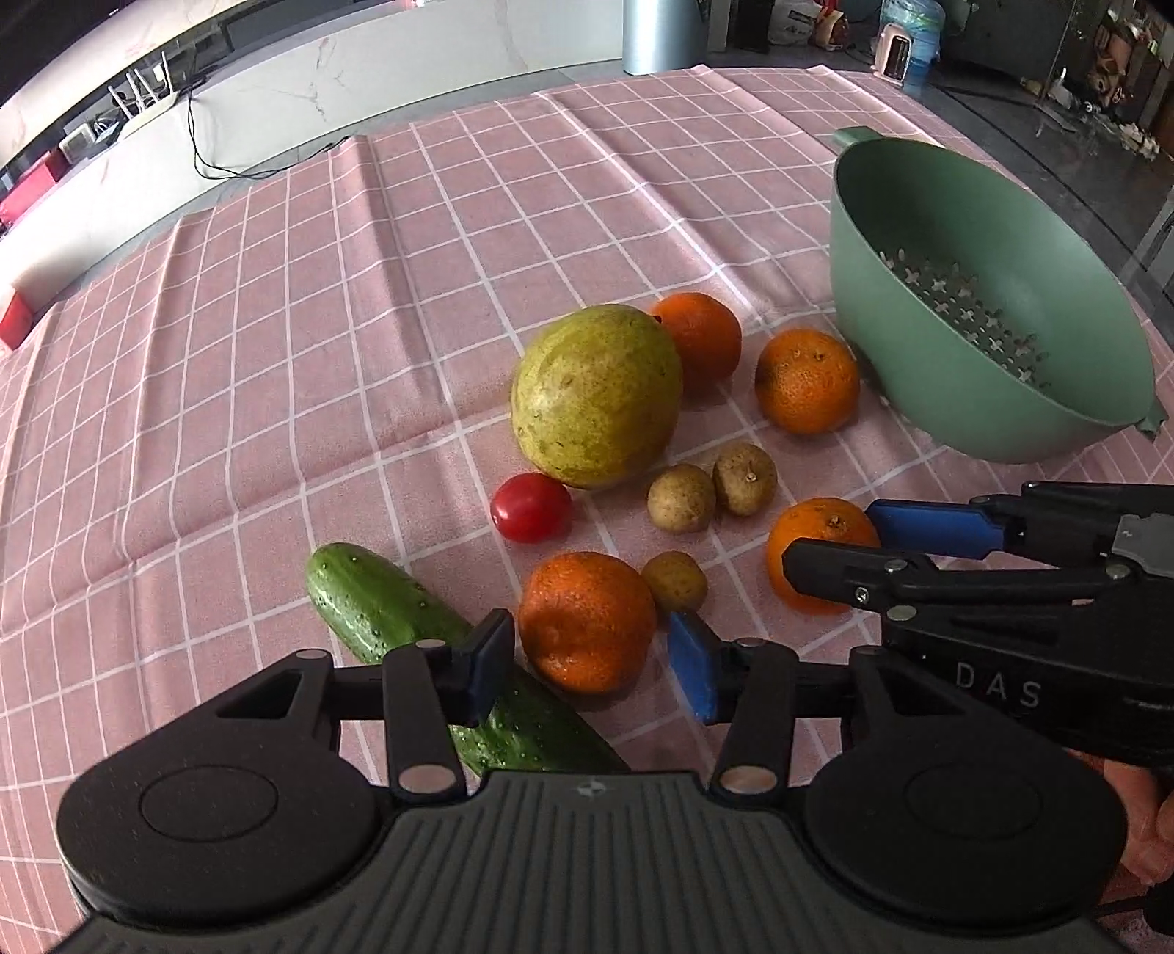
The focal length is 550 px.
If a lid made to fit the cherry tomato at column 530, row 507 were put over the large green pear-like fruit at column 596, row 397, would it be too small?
yes
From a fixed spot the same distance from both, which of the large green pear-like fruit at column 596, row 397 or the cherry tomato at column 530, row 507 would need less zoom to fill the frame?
the large green pear-like fruit
